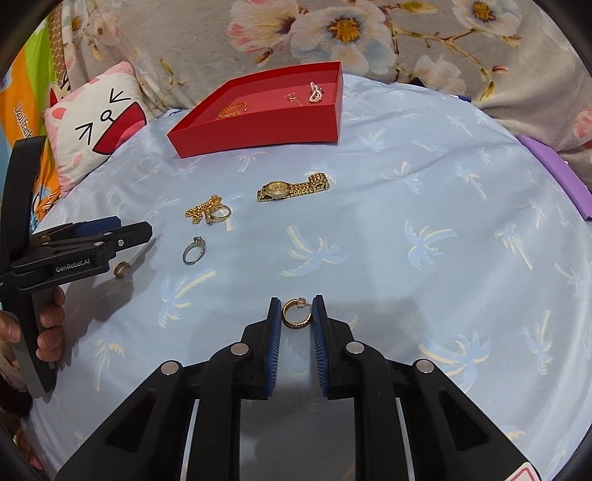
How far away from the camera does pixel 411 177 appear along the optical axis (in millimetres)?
195

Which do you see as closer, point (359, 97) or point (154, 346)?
point (154, 346)

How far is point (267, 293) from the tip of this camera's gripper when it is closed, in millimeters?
25

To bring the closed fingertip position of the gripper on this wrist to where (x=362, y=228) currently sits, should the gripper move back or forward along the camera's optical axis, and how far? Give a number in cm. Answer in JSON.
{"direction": "forward", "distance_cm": 3.6}

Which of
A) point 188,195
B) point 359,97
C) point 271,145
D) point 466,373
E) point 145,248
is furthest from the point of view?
point 359,97

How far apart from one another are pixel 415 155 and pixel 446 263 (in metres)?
0.155

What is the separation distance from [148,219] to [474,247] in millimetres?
311

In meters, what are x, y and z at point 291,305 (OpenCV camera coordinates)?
(-0.004, 0.033, 0.133)

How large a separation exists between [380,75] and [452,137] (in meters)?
0.263

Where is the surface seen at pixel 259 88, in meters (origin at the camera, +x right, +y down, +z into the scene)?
(-0.081, -0.344, 0.400)

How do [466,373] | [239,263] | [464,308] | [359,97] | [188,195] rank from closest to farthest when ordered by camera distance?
[466,373] < [464,308] < [239,263] < [188,195] < [359,97]

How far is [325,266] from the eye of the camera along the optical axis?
0.148m

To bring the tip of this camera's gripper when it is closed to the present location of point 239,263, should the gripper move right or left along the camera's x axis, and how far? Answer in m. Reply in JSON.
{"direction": "left", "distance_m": 0.042}

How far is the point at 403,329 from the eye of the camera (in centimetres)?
11.3

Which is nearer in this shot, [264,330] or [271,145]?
[264,330]

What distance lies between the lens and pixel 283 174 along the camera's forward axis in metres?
0.224

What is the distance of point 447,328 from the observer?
107mm

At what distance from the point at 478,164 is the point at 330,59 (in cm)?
38.7

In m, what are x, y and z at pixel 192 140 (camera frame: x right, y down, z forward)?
(-0.148, -0.152, 0.273)

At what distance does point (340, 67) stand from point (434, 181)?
277 millimetres

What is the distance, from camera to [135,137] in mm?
453

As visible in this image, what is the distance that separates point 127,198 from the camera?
0.845 ft

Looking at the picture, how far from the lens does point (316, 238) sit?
165 millimetres

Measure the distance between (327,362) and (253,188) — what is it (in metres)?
0.180

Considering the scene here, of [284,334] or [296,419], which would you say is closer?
[296,419]

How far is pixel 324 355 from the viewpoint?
0.260ft

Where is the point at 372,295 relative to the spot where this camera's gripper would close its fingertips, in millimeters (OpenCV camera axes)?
(44, -8, 1)
